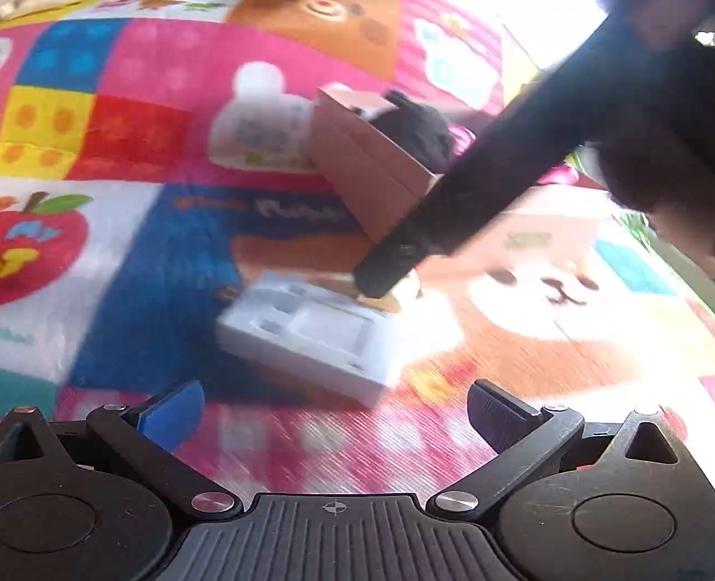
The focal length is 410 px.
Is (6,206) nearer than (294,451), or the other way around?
(294,451)

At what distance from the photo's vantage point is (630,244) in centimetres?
41.3

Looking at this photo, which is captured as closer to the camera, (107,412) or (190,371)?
(107,412)

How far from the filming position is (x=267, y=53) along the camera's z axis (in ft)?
1.128

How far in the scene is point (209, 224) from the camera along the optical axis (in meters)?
0.258

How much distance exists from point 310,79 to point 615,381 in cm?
36.9

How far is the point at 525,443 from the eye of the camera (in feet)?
0.266

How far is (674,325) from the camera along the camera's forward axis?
0.287m

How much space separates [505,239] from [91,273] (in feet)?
0.842

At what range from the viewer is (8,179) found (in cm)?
25.0

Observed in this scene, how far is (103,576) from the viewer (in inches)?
1.50

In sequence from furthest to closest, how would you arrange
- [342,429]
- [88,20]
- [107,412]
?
[88,20], [342,429], [107,412]

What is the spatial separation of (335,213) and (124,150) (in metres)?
0.200

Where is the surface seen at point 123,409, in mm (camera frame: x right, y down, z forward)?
(-60, 31, 92)

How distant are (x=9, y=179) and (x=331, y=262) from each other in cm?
29.0

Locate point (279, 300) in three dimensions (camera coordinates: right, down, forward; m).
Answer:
(-0.035, 0.005, 0.188)

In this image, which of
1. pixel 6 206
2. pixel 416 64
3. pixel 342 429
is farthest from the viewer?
pixel 416 64

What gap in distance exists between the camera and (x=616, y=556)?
0.140 ft

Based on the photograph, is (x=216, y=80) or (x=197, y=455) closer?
(x=197, y=455)

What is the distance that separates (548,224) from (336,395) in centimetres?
20.1

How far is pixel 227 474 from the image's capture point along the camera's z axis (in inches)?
5.19

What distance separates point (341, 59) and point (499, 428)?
394mm

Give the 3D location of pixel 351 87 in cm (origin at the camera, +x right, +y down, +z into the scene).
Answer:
(-0.5, -21.1, 39.4)
